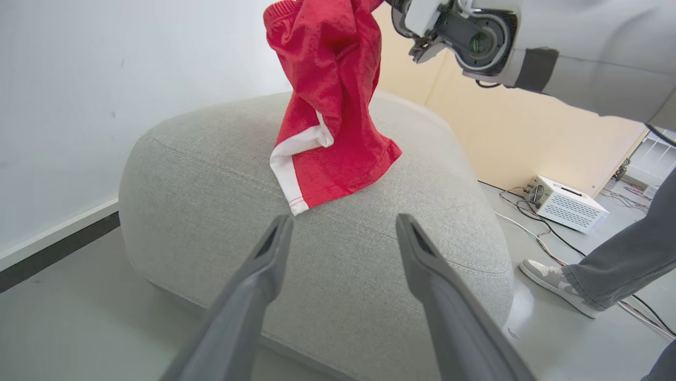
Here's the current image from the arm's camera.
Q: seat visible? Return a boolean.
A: True
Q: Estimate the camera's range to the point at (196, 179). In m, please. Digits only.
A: 0.309
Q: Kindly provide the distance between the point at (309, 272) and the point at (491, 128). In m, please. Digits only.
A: 1.501
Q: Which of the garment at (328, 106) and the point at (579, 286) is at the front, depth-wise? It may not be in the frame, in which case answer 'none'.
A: garment at (328, 106)
